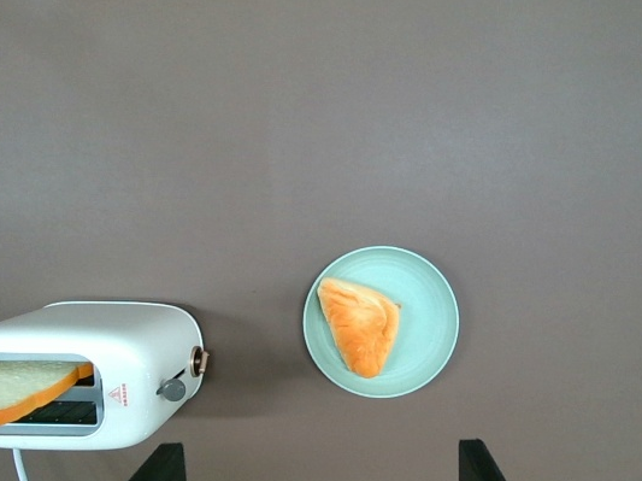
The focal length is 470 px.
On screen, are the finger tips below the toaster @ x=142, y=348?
Yes
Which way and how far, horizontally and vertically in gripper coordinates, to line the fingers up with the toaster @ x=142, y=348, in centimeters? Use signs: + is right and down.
(-21, 6)
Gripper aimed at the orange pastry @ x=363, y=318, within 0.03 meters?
No
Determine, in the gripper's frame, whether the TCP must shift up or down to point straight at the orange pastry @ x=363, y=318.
down
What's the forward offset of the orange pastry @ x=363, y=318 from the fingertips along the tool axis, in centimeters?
42
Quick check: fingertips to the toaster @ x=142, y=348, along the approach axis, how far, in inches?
12
